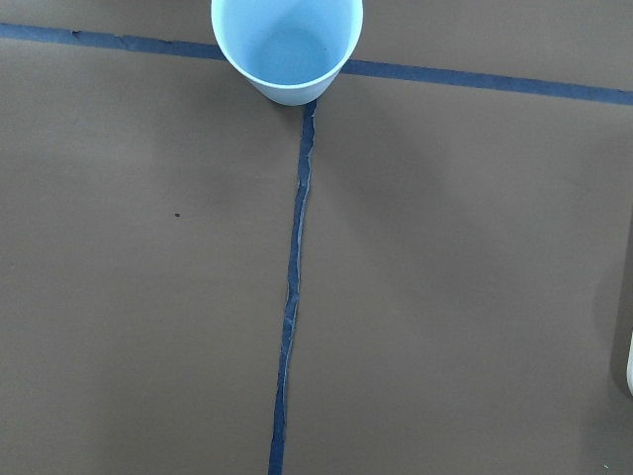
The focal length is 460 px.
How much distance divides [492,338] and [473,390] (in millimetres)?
39

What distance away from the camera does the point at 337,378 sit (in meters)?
0.324

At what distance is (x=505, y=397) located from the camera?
32.9 cm

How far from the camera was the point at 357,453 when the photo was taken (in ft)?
1.073

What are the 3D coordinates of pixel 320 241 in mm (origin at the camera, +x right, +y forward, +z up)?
(3, 320, -1)

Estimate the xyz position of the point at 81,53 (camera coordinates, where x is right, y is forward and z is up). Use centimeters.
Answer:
(-15.8, 30.8, 12.5)

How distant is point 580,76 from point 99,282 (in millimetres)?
362

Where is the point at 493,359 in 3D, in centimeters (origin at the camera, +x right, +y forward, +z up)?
(12.5, 32.7, -8.5)

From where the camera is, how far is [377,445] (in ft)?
1.074

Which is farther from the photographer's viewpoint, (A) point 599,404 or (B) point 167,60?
(A) point 599,404

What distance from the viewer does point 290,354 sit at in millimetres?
323

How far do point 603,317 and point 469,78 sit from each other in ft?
0.639

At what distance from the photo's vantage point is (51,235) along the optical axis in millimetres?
314

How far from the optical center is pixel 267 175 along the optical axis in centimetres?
31.7

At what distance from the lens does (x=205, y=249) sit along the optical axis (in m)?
0.318

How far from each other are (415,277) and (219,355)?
148 mm

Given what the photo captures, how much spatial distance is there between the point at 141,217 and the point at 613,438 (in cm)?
37.2

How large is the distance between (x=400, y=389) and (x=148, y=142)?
0.244 metres

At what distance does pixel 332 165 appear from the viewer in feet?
1.042
